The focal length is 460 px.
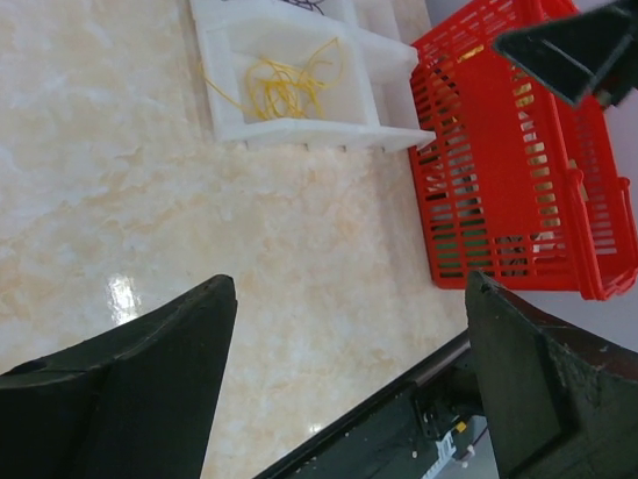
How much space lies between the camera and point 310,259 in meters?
0.522

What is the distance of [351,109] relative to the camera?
0.515 metres

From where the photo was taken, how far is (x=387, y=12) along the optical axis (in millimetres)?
660

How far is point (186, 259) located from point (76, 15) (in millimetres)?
222

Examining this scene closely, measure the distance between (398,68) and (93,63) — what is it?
41.1 cm

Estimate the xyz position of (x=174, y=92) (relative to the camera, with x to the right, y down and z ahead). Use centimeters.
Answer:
(-13.6, -13.9, 43.2)

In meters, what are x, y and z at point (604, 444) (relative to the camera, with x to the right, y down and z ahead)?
(0.042, 0.030, 0.065)

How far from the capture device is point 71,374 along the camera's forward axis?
7.1 cm

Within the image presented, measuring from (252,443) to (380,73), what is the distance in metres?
0.510

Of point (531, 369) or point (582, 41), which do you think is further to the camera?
point (582, 41)

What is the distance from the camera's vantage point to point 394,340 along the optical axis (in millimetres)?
608

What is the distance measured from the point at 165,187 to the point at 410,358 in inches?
15.80

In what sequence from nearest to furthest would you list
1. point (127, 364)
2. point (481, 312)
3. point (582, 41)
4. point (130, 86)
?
point (127, 364), point (481, 312), point (582, 41), point (130, 86)

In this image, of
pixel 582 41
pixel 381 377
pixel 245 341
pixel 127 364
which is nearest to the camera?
pixel 127 364

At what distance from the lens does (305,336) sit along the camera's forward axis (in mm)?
498

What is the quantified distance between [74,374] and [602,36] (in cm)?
34.6

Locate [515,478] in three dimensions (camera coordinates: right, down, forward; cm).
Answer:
(4.5, 5.4, 10.1)

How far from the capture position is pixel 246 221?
0.467 m

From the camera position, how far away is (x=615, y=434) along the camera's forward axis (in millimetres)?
62

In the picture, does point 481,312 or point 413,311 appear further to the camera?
point 413,311

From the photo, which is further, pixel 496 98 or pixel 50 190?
pixel 496 98

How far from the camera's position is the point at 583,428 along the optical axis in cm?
7.1

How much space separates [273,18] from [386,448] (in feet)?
1.651
